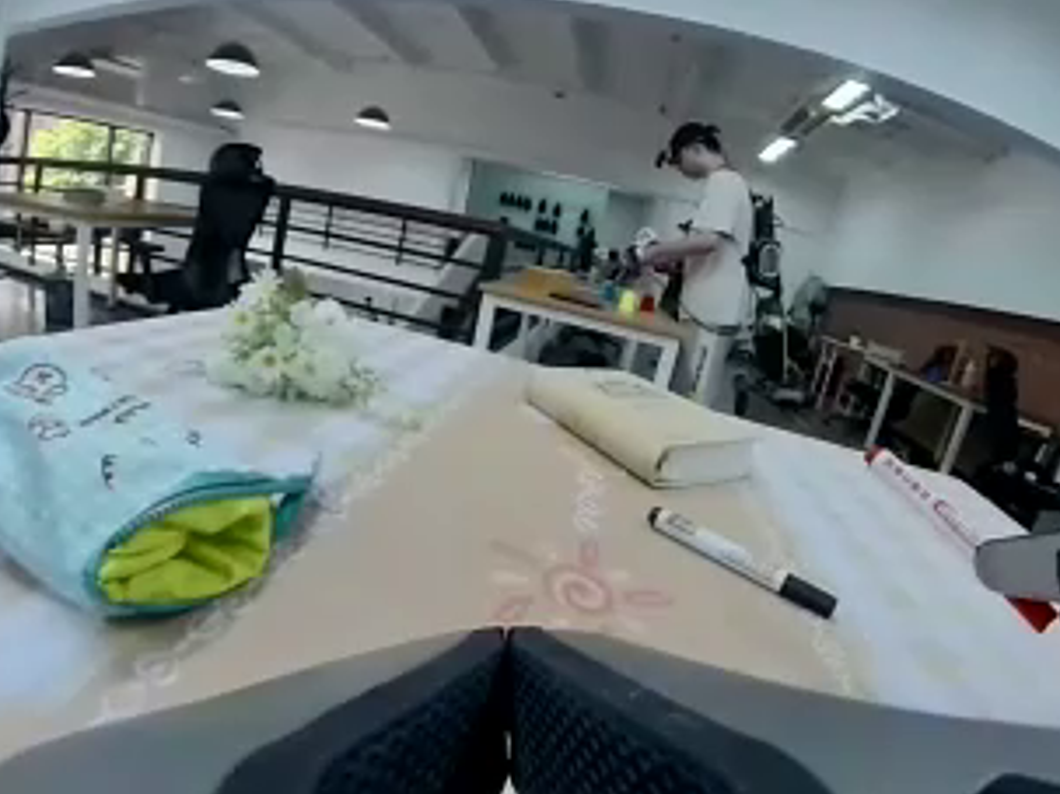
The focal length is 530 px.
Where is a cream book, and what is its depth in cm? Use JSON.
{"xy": [641, 421], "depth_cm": 49.7}
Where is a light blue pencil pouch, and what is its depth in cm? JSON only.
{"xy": [110, 473], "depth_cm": 20.0}
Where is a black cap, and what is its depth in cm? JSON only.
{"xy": [806, 599], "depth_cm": 30.8}
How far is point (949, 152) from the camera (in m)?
3.74
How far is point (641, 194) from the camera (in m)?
4.88
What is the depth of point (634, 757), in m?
0.07
